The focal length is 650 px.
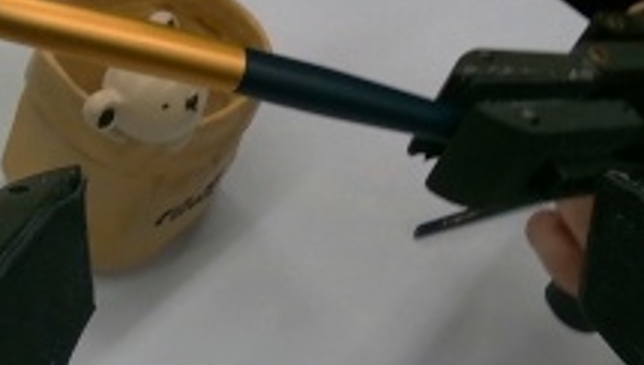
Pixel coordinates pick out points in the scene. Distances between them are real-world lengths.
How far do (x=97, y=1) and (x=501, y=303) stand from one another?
216 millimetres

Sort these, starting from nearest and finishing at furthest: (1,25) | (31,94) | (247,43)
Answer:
(1,25)
(31,94)
(247,43)

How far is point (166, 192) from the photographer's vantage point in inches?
8.07

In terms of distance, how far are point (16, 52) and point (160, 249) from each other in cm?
11.0

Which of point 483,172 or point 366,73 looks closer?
point 483,172

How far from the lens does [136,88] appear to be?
0.160m

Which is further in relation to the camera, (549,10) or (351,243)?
(549,10)

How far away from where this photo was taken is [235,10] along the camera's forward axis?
22.6cm

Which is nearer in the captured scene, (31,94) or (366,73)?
(31,94)

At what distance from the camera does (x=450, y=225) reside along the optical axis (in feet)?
1.033

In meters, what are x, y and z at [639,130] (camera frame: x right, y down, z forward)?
(0.064, -0.011, 0.137)

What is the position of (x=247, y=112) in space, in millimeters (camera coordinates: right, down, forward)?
(-24, -22, 207)

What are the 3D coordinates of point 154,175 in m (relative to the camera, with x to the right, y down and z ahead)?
(-0.051, -0.002, 0.194)

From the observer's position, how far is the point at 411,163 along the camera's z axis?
332 mm

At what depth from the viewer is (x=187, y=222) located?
237 mm

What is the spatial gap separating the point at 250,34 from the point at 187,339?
0.111m

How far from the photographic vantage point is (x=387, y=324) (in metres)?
0.272

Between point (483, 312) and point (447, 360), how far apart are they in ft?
0.111

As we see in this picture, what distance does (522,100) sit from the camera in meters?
0.137

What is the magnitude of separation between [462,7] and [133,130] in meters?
0.317

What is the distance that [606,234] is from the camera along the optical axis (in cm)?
9.6

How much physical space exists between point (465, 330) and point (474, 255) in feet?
0.137

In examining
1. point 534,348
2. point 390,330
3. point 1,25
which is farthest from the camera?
point 534,348
